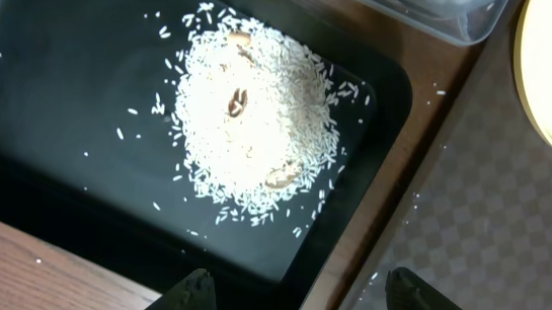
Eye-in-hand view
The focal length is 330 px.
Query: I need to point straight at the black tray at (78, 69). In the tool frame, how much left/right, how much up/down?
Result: left: 5.7 in and up: 1.5 in
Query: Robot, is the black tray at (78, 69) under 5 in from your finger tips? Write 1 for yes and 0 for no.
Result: 0
